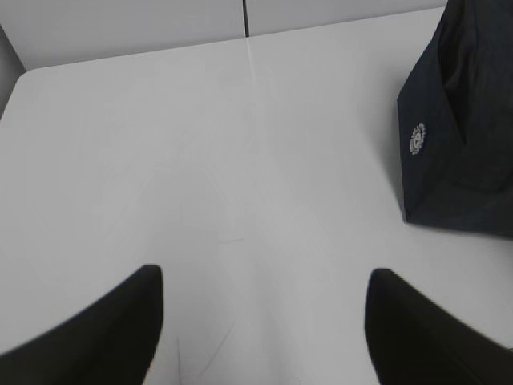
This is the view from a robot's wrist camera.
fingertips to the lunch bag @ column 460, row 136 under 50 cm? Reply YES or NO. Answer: YES
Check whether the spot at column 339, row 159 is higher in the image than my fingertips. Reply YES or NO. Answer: YES
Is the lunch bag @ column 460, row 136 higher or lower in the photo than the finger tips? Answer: higher
